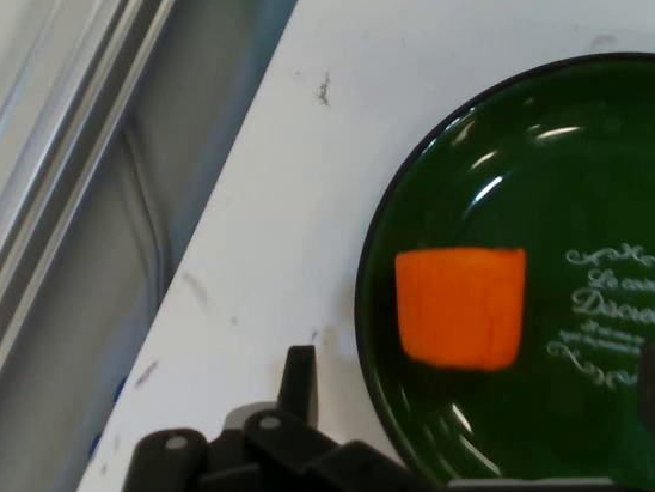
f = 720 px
* **the point at (122, 350) camera depth:** 78.9 cm
* **orange cube in view:** Yes
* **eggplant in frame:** No
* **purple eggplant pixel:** Purple eggplant not visible
* **dark green plate (x, y):** (605, 156)
* **the point at (300, 321) depth estimate:** 38.5 cm
